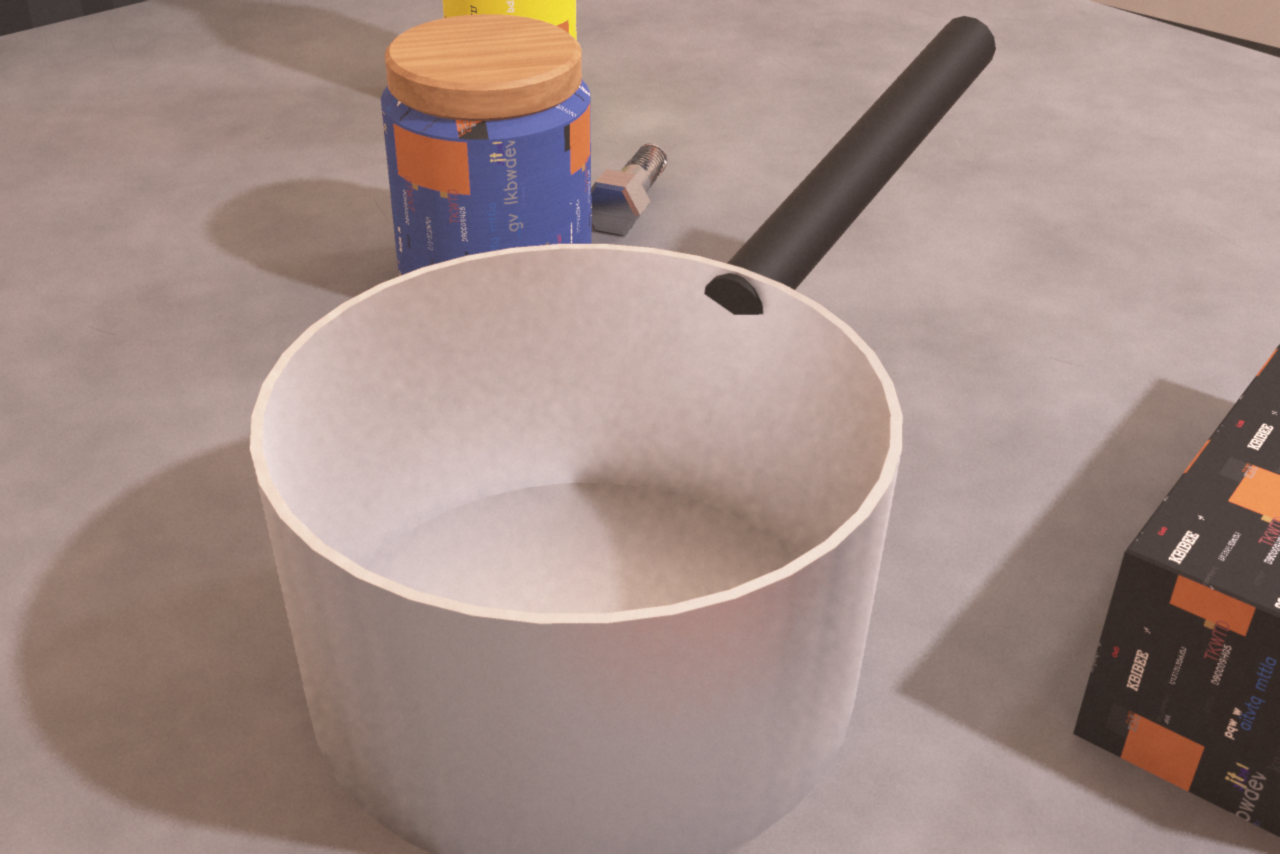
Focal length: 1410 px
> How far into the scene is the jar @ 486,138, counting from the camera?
about 0.527 meters
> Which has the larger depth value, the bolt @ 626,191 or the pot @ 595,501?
the bolt
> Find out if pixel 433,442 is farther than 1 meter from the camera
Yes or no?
no
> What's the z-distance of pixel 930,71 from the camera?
about 0.499 meters
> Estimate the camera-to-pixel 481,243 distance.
about 0.553 meters
